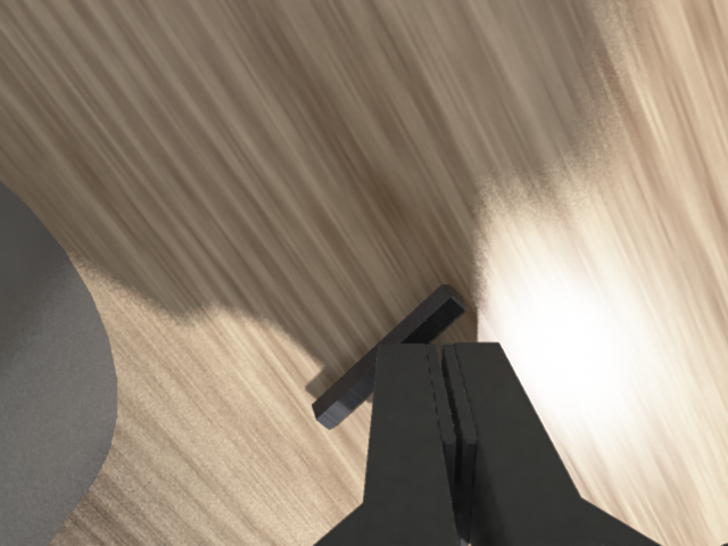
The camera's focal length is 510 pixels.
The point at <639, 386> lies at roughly 9.6 cm from the camera.
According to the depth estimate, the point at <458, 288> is 9.0 cm from the camera.
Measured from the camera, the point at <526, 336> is 9.3 cm away.
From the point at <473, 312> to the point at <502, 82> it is 3.9 cm.
